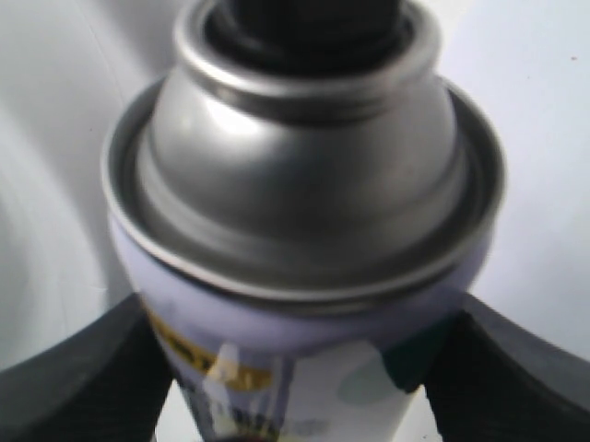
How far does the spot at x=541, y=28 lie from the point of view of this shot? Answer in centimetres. 16.6
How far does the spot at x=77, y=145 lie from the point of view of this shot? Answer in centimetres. 70.9
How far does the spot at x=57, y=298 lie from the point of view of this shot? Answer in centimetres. 98.2
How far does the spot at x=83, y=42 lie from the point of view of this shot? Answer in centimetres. 60.8
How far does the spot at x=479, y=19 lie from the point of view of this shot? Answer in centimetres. 18.9
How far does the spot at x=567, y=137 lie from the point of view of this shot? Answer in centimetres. 15.9
